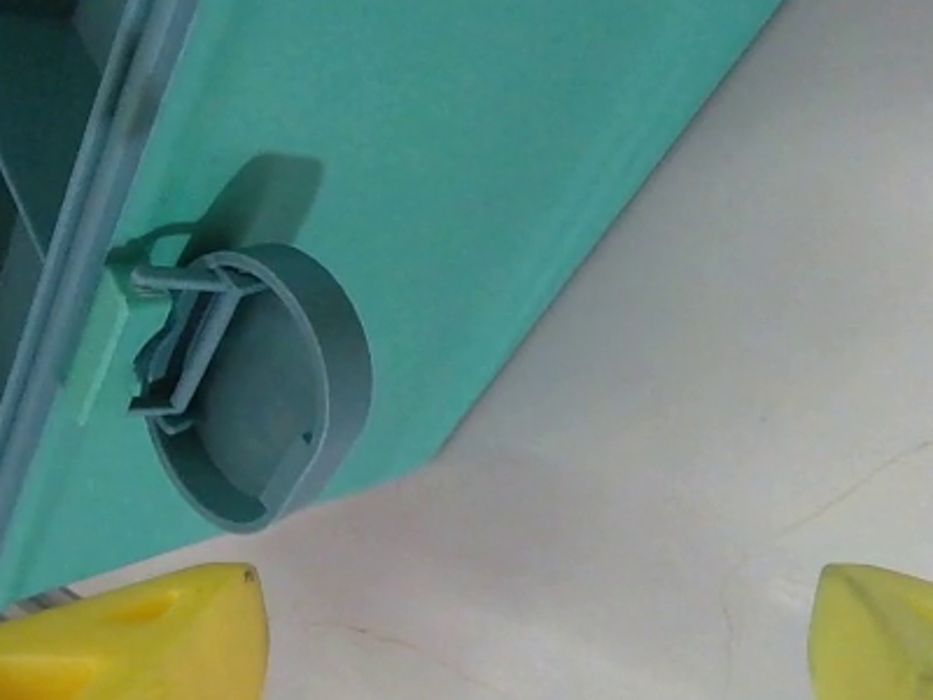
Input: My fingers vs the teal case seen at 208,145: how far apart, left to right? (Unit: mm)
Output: It's 44 mm to the left.
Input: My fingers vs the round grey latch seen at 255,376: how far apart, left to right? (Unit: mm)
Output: It's 43 mm to the left.
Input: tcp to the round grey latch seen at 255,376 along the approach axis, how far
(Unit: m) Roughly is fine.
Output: 0.05 m ahead.
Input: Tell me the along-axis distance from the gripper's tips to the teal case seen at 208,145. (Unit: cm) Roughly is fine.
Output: The teal case seen at 208,145: 5 cm.
